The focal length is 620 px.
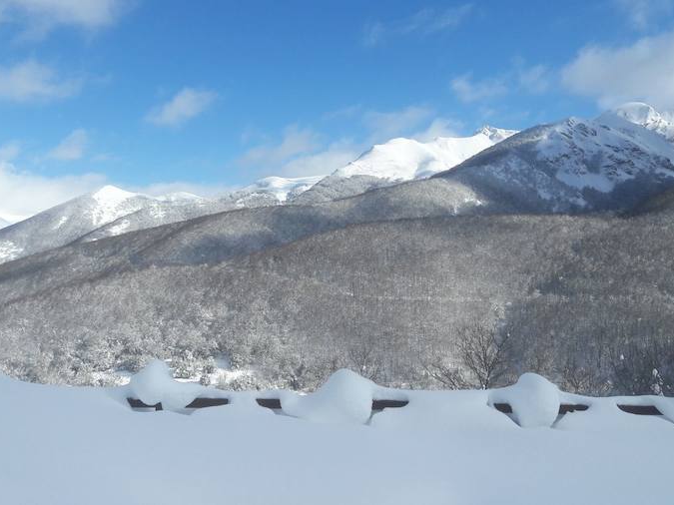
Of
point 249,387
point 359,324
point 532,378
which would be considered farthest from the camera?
point 359,324

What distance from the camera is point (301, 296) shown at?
54.9 m

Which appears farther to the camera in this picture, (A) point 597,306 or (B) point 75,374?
(A) point 597,306

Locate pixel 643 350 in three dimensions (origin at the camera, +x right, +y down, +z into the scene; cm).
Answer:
(1784, 573, 3641)

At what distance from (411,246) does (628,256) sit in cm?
2245

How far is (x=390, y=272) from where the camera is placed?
63.6 metres

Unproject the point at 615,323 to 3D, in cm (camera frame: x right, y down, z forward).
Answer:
(1991, 510, 4468)

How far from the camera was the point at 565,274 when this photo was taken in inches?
2340

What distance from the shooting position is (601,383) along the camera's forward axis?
3165 cm

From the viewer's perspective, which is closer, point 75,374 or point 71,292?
point 75,374

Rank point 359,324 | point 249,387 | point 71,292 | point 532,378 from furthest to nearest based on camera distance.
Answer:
point 71,292 > point 359,324 > point 249,387 > point 532,378

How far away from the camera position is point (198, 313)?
1993 inches

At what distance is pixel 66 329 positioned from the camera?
48313 millimetres

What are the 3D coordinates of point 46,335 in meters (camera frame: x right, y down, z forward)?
(-22.13, 6.35, 47.21)

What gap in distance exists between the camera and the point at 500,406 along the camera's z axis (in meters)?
5.59

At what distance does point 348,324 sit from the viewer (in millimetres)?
48979

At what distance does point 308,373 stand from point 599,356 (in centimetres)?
1817

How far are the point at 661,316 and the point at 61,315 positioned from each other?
4663 centimetres

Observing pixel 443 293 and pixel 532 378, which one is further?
pixel 443 293

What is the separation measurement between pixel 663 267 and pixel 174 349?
43209 millimetres

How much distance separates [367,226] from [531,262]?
22499mm

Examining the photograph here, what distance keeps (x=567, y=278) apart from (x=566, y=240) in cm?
1321

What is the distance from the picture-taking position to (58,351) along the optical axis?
43.2 meters
